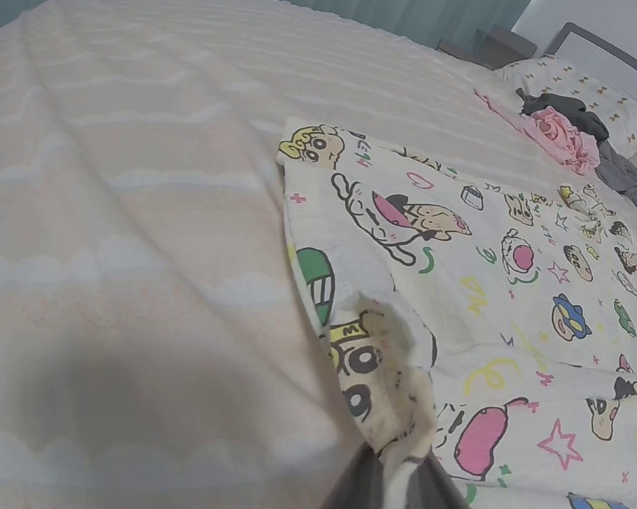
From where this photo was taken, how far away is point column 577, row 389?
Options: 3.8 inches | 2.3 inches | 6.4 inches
3.8 inches
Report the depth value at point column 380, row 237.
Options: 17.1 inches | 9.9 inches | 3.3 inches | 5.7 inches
5.7 inches
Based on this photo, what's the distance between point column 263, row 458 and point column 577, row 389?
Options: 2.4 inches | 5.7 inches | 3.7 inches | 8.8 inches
5.7 inches
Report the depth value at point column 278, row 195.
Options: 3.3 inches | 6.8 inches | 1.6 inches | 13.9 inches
6.8 inches
